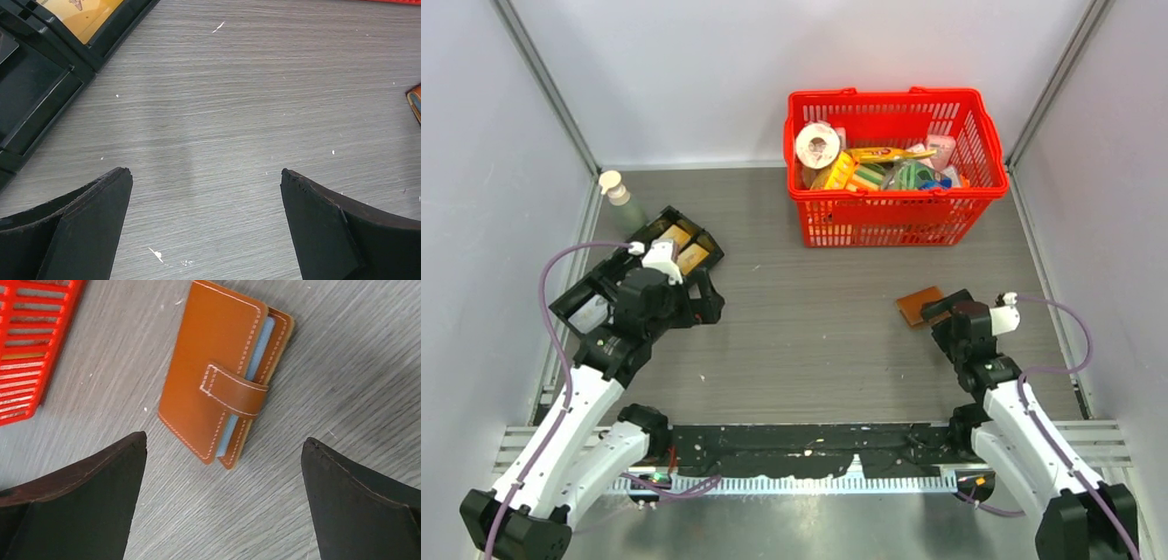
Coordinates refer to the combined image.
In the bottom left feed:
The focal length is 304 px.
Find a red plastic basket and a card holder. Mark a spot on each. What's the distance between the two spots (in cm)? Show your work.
Red plastic basket: at (25, 323), depth ≈ 27.2 cm
Card holder: at (225, 393), depth ≈ 17.5 cm
Offset across the image ≈ 19.4 cm
Depth offset = 27.2 − 17.5 = 9.7 cm
Straight-line distance = √(offset across the image² + depth offset²) = √(19.4² + 9.7²) = 21.7 cm
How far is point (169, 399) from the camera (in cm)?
21.7
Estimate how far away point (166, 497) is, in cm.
25.9
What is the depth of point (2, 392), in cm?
31.8
